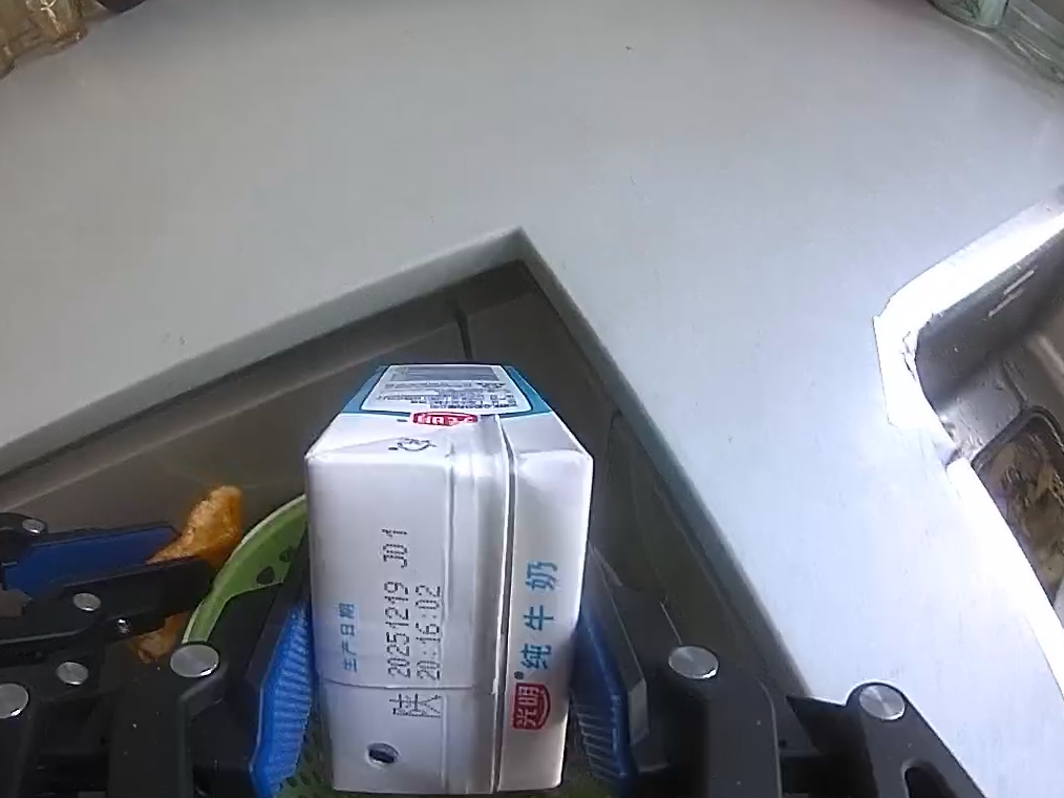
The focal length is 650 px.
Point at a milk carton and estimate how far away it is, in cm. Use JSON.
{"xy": [445, 481], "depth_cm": 8.6}
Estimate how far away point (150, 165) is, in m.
0.351
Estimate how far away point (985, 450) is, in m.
0.184
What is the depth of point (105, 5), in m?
0.538
